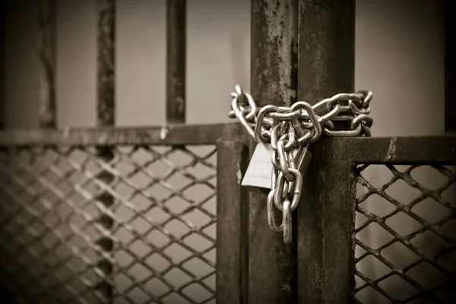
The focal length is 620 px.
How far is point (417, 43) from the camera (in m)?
0.771
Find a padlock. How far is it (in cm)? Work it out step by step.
Pixel: (266, 167)
Edge pixels: (242, 178), (310, 153)
Span in pixels = sqrt((310 - 242)**2 + (178 - 153)**2) = 72 px
Physical span ~ 7.4 cm
Distance from the camera = focal length * physical span / span in pixels = 620 * 7.4 / 72 = 63.7 cm
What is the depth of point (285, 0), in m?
0.694
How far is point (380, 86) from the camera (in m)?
0.815
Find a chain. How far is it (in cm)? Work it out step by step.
Pixel: (297, 138)
Edge pixels: (267, 201), (358, 91)
Span in pixels = sqrt((358 - 267)**2 + (201 - 91)**2) = 143 px
Physical span ~ 14.4 cm
Distance from the camera = focal length * physical span / span in pixels = 620 * 14.4 / 143 = 62.4 cm
